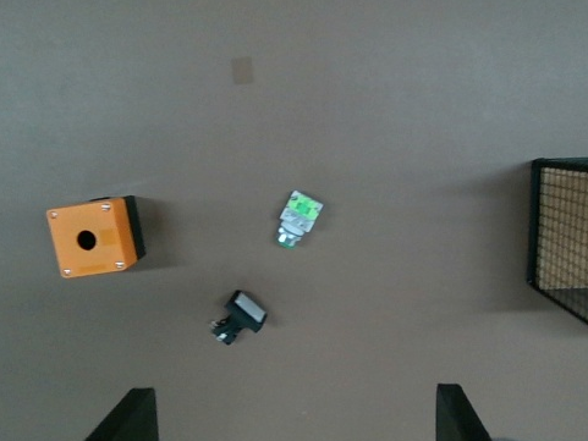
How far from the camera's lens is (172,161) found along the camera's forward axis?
0.569m

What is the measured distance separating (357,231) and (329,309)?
0.105 metres

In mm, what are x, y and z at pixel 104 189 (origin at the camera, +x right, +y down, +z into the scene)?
(-224, -37, 580)

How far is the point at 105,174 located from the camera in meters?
0.576

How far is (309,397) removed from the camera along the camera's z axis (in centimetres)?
61.2

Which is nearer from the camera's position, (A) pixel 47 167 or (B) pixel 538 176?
(B) pixel 538 176

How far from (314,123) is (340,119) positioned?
0.030 m

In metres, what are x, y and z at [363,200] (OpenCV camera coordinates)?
(0.084, -0.024, 0.565)

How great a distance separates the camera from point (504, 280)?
572 mm

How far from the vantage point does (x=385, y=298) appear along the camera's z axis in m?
0.584

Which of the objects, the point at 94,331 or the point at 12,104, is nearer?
the point at 12,104

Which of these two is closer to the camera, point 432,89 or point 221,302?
point 432,89

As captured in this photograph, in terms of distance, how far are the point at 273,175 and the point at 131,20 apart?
23.5 centimetres

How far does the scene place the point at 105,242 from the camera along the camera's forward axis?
0.524m

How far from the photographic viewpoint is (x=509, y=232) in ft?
1.842

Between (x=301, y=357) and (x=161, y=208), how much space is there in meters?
0.253

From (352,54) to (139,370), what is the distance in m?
0.470

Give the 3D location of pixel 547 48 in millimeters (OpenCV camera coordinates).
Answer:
(293, -200, 523)

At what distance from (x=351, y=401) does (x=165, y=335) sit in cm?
25.2

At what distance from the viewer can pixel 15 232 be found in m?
0.595

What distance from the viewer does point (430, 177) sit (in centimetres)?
55.5
